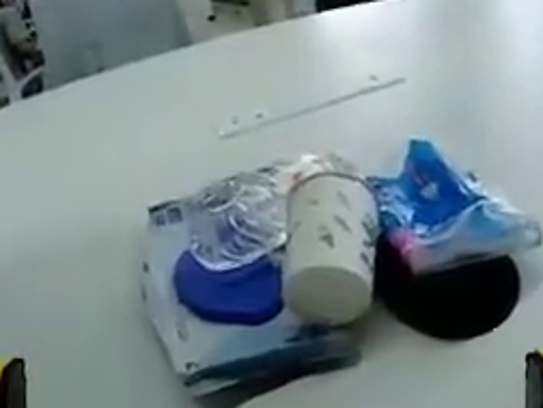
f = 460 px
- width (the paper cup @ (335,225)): 51 millimetres
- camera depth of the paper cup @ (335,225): 267 millimetres
